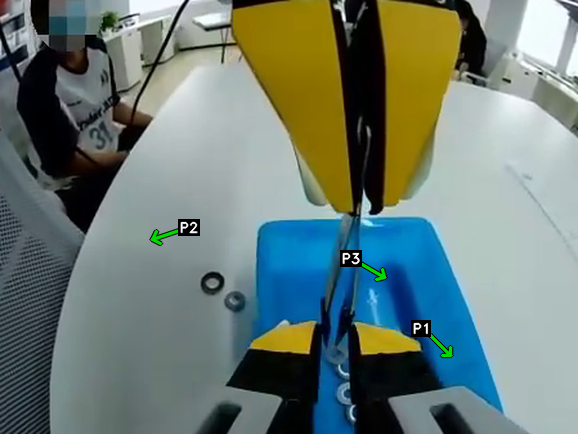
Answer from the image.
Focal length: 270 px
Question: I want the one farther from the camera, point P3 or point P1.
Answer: Point P3.

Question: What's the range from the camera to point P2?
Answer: 23.4 cm.

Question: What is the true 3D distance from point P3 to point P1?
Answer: 8.5 cm.

